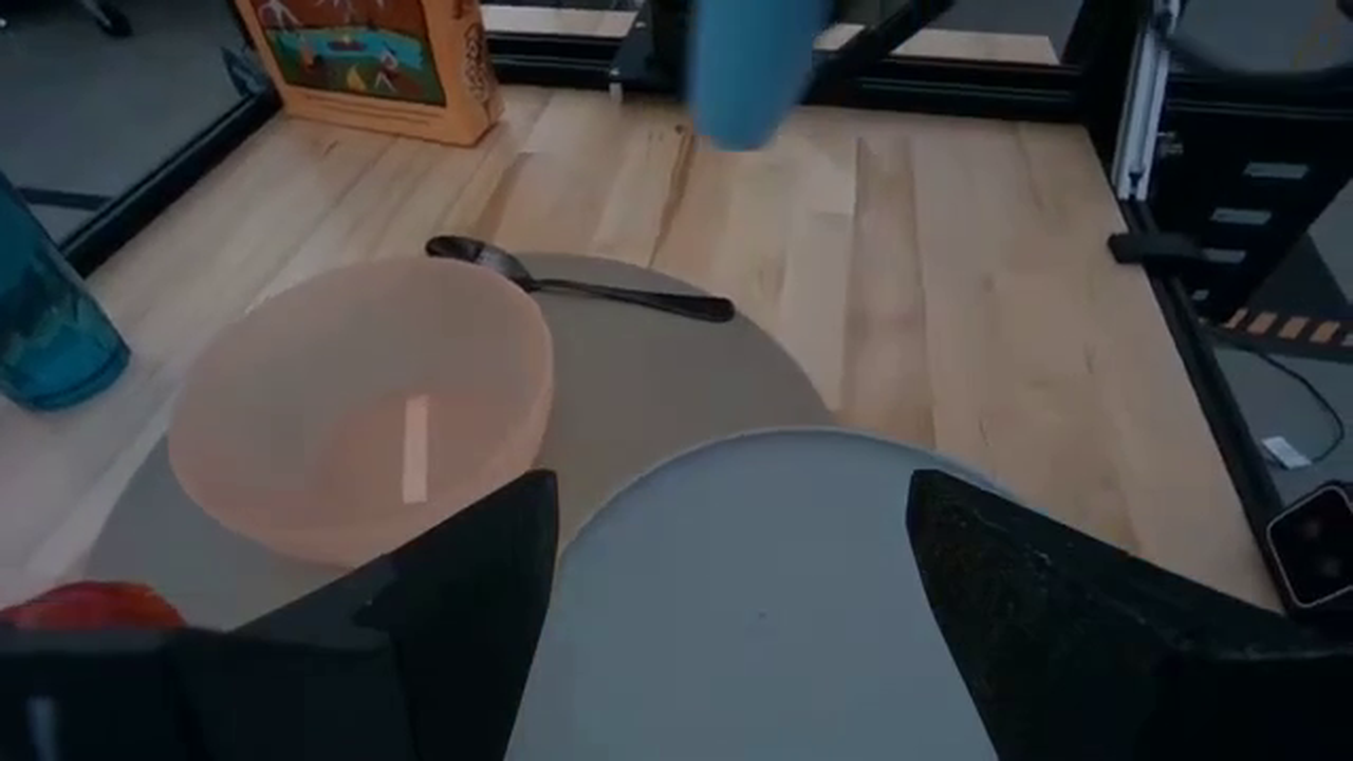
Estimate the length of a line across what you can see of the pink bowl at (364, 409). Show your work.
Actual span: about 16.9 cm
Opposite edges: (195, 500), (538, 307)
Span in the image = sqrt((538 - 195)^2 + (500 - 307)^2) = 394 px
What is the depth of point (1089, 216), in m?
0.517
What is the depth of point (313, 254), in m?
0.495
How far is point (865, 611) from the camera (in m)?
0.308
